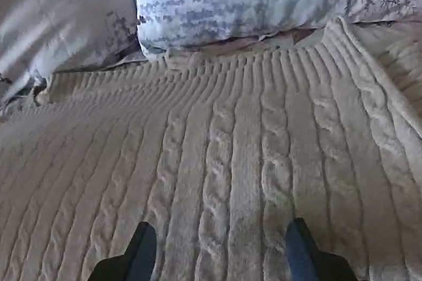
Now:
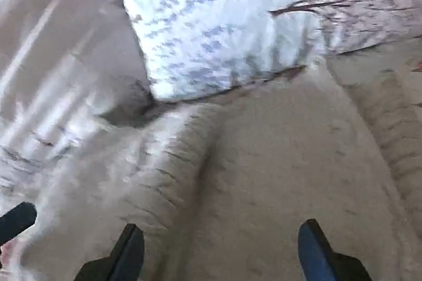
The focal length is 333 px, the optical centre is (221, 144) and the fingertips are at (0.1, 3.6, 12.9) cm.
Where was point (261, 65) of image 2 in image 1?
[270, 18]
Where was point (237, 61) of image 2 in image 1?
[245, 8]
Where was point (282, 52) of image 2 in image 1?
[298, 7]
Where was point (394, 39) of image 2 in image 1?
[416, 18]
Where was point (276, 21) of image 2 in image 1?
out of view
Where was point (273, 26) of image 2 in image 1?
out of view
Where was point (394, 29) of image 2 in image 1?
[421, 7]
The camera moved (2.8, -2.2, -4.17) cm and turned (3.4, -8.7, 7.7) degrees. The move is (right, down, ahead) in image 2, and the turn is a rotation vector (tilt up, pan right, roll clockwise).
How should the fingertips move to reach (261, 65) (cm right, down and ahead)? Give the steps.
Match in image 1: (270, 18)
Lens distortion: small
With the camera's turn undone = (270, 18) rotated by (-3.4, 8.7, -7.7) degrees = (305, 28)
Parallax in x = 305 - 261 = 44 px
Pixels from centre = 305 - 221 = 84 px
Depth = (focal length * move right - pixels from centre * move ahead) / parallax = (333 * 2.8 - 84 * (-4.17)) / 44 = (932.4 - (-350.28)) / 44 = 1282.68 / 44 = 29.2 cm
Right of the camera ≈ 3.5 cm
Down from the camera ≈ -7.1 cm
From the fingertips = (right, down, depth) - fingertips = (3.5, -7.1, 29.2) - (0.1, 3.6, 12.9) = (3.4, -10.7, 16.3) cm
Between the fingers? no
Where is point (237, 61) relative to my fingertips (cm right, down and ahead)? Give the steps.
Match in image 1: (245, 8)
Lens distortion: large, but it mostly cancels out here
With the camera's turn undone = (245, 8) rotated by (-3.4, 8.7, -7.7) degrees = (278, 23)
Parallax in x = 278 - 237 = 41 px
Pixels from centre = 278 - 221 = 57 px
Depth = (focal length * move right - pixels from centre * move ahead) / parallax = (333 * 2.8 - 57 * (-4.17)) / 41 = (932.4 - (-237.69)) / 41 = 1170.09 / 41 = 28.5 cm
Right of the camera ≈ 1.3 cm
Down from the camera ≈ -7.3 cm
From the fingertips = (right, down, depth) - fingertips = (1.3, -7.3, 28.5) - (0.1, 3.6, 12.9) = (1.2, -10.9, 15.6) cm
Between the fingers? no
